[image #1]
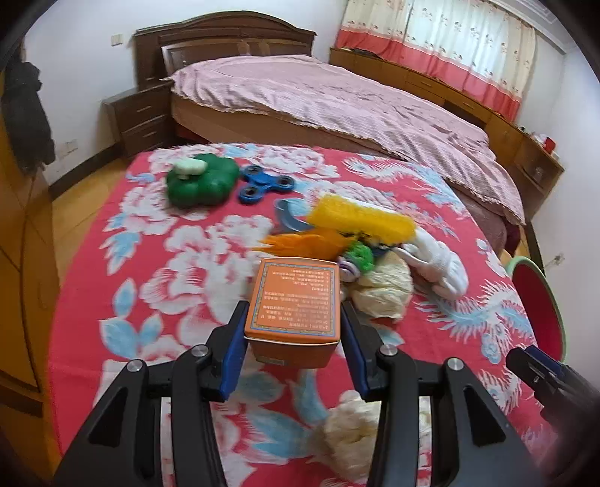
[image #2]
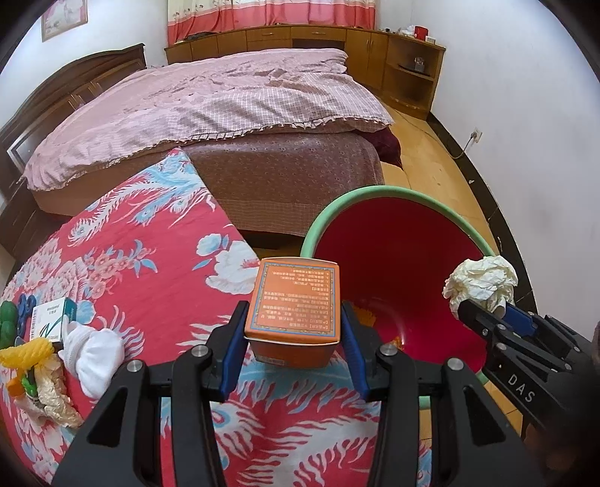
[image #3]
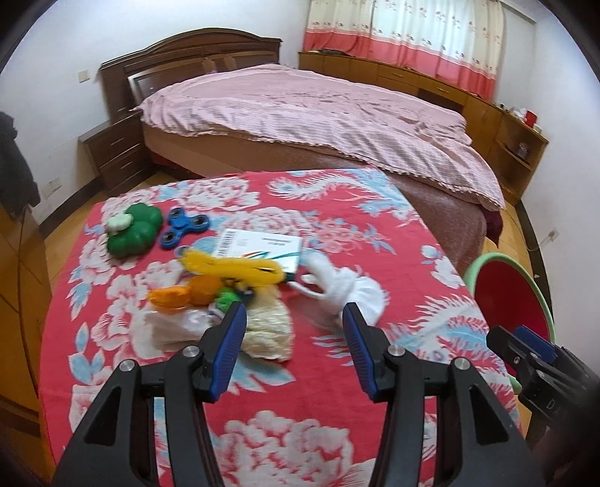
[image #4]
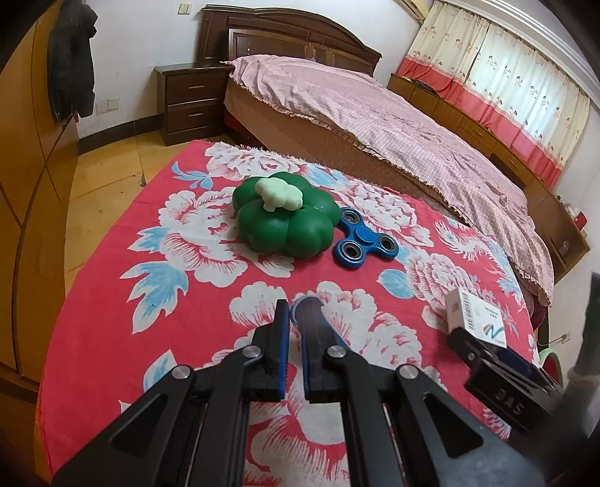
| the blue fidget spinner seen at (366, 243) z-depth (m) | 0.203 |
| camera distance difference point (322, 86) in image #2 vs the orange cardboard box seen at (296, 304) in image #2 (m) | 0.386 |
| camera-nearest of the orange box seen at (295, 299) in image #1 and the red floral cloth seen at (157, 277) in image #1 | orange box |
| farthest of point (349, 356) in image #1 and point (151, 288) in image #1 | point (151, 288) in image #1 |
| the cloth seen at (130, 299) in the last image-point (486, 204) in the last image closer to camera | cloth seen at (130, 299) in the last image |
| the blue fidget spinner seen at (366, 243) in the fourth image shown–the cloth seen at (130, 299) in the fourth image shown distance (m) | 0.197 |
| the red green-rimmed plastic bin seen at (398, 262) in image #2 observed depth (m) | 0.332 |
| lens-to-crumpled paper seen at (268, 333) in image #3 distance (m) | 0.164 |
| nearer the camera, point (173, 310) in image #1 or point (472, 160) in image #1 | point (173, 310) in image #1 |
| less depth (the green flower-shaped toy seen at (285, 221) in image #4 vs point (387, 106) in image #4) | green flower-shaped toy seen at (285, 221) in image #4 |
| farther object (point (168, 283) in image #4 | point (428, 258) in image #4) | point (428, 258) in image #4 |
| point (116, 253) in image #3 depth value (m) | 0.228 |
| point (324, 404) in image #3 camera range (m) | 0.154 |
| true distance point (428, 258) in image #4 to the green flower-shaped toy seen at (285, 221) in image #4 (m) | 0.169 |
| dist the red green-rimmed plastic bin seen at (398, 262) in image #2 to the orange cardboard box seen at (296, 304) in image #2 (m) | 0.273 |
